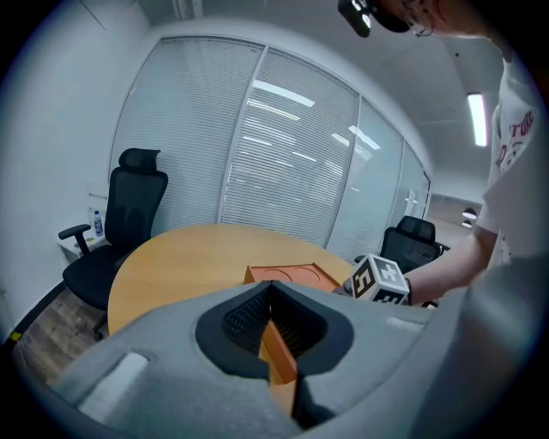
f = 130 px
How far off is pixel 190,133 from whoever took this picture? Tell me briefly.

Close to 78.2 cm.

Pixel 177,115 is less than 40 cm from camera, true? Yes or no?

no

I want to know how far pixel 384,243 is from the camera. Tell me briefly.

Around 99.0 cm.

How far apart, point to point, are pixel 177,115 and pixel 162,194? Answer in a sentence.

They're about 64.8 cm apart.

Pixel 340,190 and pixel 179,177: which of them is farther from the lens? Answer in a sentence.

I think pixel 340,190.

